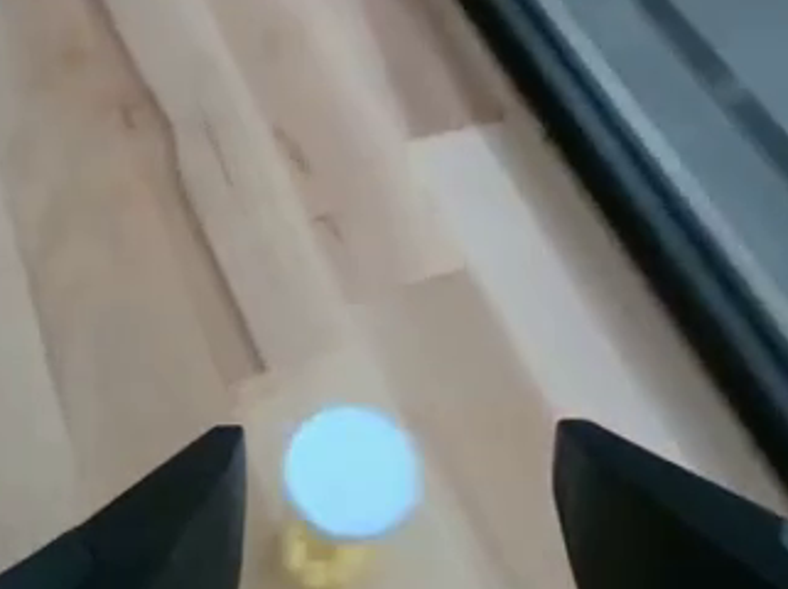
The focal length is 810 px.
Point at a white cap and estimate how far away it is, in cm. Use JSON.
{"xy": [349, 467], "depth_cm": 15.6}
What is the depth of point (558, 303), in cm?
25.5
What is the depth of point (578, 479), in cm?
9.7
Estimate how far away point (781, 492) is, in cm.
22.8
